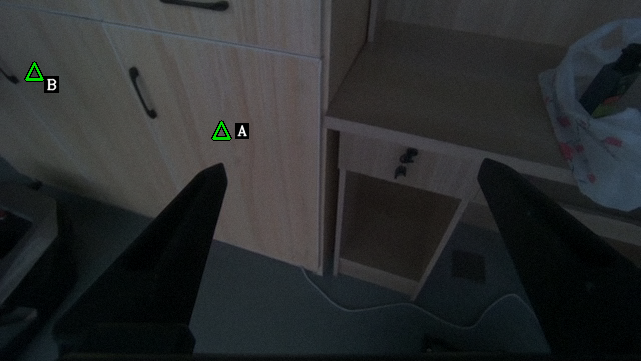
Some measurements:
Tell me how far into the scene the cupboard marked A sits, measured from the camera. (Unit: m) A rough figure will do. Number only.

0.72

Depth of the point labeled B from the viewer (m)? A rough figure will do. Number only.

0.79

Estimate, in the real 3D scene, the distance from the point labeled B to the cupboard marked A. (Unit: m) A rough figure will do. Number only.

0.51

